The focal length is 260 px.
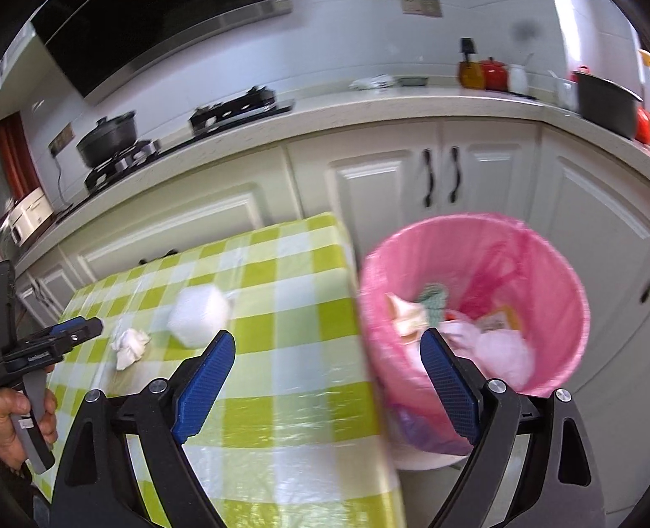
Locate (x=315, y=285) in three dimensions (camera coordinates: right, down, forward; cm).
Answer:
(-1.3, 2.9, 34.8)

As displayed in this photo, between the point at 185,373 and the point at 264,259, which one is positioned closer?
the point at 185,373

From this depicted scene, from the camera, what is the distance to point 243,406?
23.0 cm

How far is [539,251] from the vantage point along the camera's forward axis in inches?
8.79

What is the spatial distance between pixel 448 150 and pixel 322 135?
0.826 feet

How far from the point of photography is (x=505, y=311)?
291 mm

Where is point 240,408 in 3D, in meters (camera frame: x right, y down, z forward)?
(-0.088, 0.149, 0.228)

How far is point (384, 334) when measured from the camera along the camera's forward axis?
19.2cm

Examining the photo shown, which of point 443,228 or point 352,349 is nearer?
point 352,349

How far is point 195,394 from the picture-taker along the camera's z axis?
73 mm

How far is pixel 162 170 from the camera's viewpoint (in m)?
0.38

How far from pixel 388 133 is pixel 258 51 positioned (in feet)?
2.29

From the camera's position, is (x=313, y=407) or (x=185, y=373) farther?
(x=313, y=407)

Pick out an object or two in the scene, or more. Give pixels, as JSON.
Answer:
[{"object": "bin", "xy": [574, 307]}]

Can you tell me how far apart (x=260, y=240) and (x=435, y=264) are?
303 mm

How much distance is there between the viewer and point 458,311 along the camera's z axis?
365mm

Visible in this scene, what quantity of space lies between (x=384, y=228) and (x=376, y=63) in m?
0.71

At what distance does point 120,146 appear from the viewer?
1.807 feet
